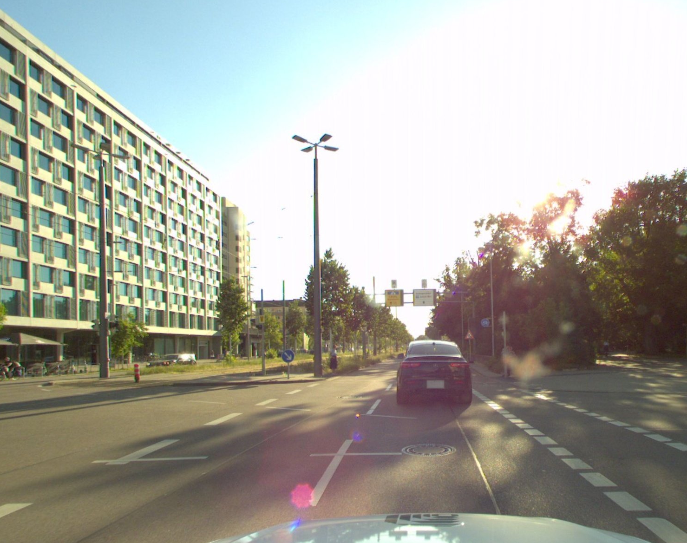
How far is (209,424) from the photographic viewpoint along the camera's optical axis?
9.11 m

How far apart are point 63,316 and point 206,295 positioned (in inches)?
1218

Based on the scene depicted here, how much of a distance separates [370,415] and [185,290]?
71.8 m

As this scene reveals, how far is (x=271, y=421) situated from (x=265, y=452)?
9.58ft

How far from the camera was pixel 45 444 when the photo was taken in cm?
750

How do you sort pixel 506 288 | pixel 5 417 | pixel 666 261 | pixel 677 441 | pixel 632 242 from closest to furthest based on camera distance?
1. pixel 677 441
2. pixel 5 417
3. pixel 506 288
4. pixel 666 261
5. pixel 632 242

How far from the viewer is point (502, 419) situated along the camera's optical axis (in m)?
8.39

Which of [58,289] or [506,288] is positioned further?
[58,289]

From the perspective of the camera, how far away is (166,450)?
6849 millimetres

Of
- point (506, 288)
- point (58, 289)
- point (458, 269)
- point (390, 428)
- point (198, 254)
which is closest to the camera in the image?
point (390, 428)

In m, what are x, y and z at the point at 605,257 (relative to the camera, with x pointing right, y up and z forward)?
(27.28, 1.64, 43.76)

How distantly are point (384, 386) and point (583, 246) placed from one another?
31.6m

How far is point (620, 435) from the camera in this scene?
20.9 ft

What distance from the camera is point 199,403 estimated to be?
1257cm

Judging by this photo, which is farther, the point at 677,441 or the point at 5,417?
the point at 5,417

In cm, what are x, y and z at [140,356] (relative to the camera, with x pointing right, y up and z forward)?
(-2781, -1219, 6768)

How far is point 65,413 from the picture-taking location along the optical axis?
1141 cm

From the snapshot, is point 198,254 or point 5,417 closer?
point 5,417

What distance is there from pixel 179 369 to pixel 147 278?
4115cm

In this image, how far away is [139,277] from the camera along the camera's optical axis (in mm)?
65982

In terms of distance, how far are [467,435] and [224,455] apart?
3719 mm

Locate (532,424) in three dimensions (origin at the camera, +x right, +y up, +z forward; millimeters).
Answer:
(3529, -2783, 7650)

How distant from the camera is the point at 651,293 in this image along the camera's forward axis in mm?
43601
